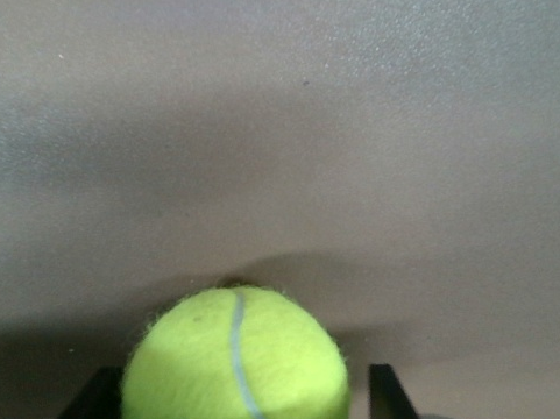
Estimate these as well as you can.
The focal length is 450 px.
What depth does the camera see the yellow-green tennis ball at, in cm? Round it.
~11cm
